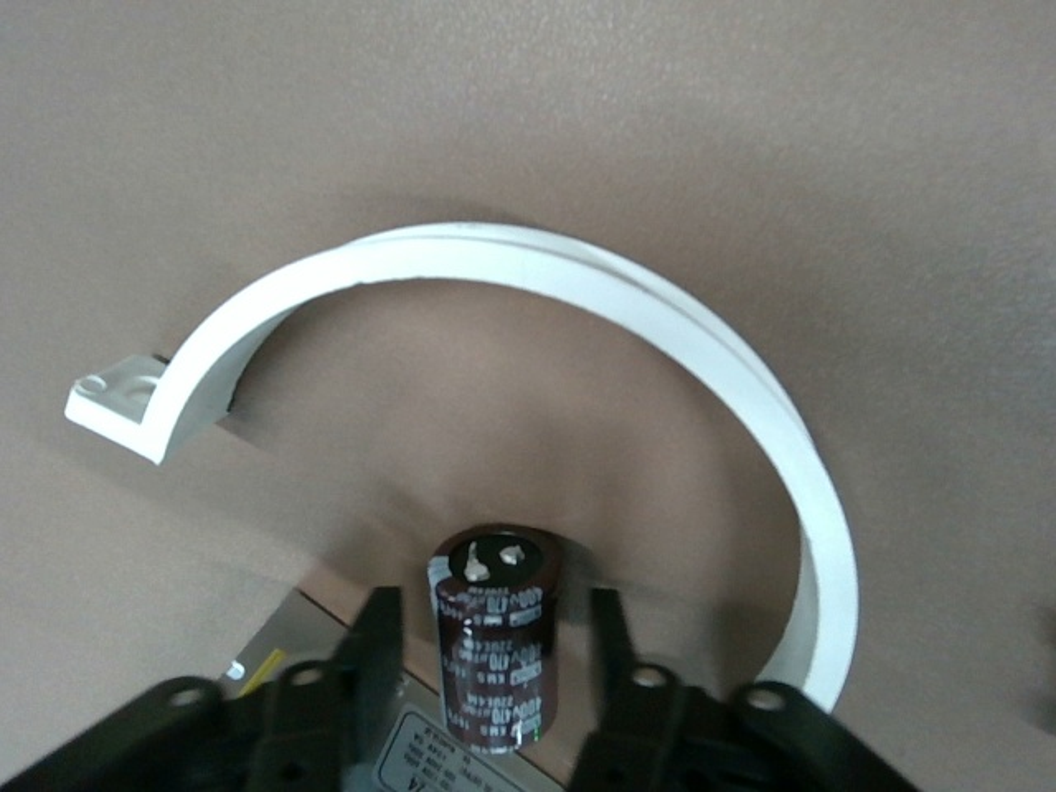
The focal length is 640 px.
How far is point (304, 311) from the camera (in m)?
0.148
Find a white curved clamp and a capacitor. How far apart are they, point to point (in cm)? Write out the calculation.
White curved clamp: at (149, 405), depth ≈ 13.7 cm
Capacitor: at (492, 573), depth ≈ 14.3 cm
Difference across the image ≈ 8.3 cm
Depth difference = 14.3 - 13.7 = 0.6 cm
Straight-line distance = sqrt(difference across the image^2 + depth difference^2) = sqrt(8.3^2 + 0.6^2) = 8.3 cm
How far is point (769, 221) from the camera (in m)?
0.120
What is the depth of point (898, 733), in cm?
15.9
